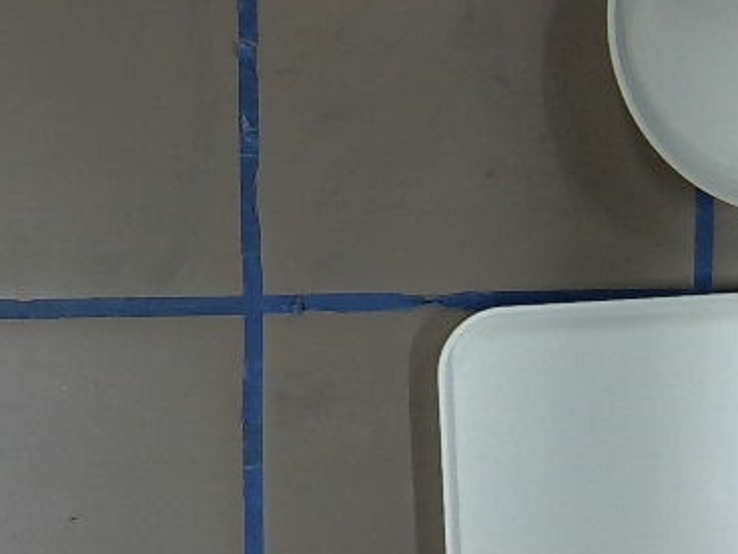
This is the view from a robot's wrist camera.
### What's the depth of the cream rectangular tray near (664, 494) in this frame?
19.9 inches

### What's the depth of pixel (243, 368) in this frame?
18.5 inches

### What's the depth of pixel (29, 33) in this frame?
17.4 inches

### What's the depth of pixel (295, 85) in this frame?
18.2 inches

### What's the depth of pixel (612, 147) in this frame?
19.3 inches

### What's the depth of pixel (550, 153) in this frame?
19.1 inches

